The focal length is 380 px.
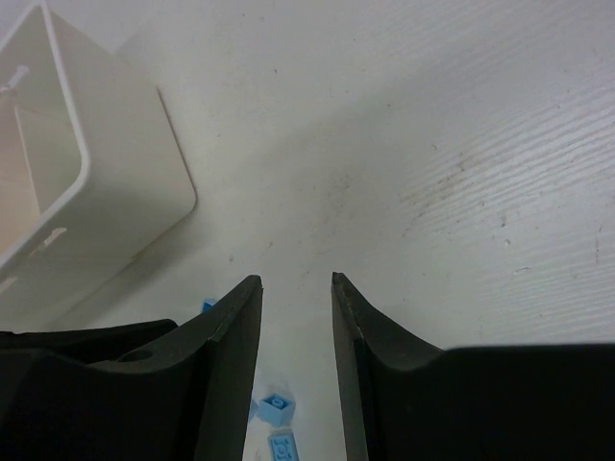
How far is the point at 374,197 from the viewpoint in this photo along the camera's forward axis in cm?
21.5

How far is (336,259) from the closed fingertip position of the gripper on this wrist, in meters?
0.075

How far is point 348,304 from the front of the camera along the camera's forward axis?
10.6cm

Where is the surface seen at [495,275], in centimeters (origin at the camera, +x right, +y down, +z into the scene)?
(9.0, 2.0, 18.2)

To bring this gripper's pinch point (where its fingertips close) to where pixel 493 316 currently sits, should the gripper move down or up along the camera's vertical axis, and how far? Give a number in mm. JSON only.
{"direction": "down", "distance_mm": 21}

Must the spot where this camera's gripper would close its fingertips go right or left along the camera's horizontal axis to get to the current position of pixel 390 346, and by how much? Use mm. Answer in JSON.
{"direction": "right", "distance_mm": 22}

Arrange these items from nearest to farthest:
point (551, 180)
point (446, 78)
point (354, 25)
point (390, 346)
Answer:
point (390, 346) → point (551, 180) → point (446, 78) → point (354, 25)

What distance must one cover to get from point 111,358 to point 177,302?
0.077 metres

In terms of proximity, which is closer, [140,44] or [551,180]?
[551,180]

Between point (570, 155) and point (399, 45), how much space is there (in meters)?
0.109

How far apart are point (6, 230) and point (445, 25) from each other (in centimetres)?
36.1

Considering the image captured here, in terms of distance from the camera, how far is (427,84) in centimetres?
20.8

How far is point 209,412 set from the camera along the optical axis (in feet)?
0.233

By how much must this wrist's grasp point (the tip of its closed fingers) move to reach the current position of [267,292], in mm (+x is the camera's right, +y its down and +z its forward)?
(-21, 18, 92)

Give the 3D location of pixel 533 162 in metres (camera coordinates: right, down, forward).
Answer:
(0.107, -0.034, 0.180)

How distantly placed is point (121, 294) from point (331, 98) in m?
0.224

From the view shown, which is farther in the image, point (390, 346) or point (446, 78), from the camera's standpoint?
point (446, 78)

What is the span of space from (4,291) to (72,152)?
11.7 cm

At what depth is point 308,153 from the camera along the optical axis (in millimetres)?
238

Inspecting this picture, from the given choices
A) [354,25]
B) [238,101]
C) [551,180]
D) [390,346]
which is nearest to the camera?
[390,346]

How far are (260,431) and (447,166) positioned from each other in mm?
191

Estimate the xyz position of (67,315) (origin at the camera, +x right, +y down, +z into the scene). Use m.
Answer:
(-0.216, 0.074, 0.336)

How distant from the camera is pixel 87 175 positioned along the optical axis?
0.187m

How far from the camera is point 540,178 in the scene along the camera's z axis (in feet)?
0.584

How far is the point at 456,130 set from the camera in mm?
198

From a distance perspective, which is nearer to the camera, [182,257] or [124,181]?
[124,181]

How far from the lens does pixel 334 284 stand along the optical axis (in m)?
0.129
